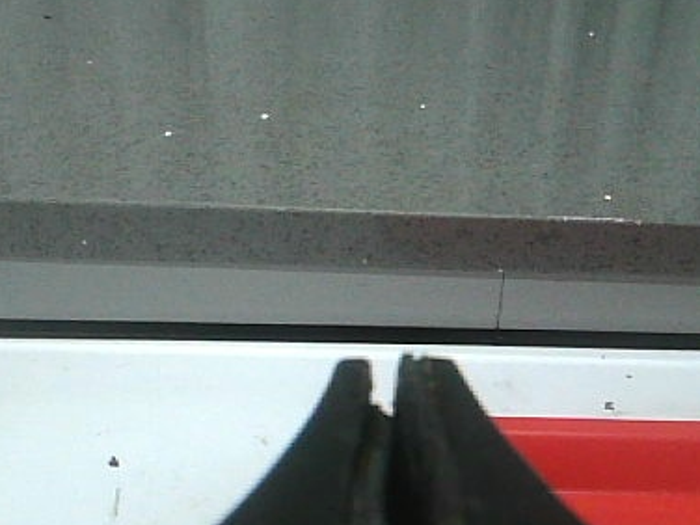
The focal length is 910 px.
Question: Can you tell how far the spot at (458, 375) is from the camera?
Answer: 11.3 centimetres

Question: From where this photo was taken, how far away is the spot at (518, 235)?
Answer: 55.4 centimetres

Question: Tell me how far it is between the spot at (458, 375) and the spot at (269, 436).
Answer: 41.5 centimetres

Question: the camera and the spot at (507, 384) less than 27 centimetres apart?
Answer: no

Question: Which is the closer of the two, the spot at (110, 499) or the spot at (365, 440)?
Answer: the spot at (365, 440)

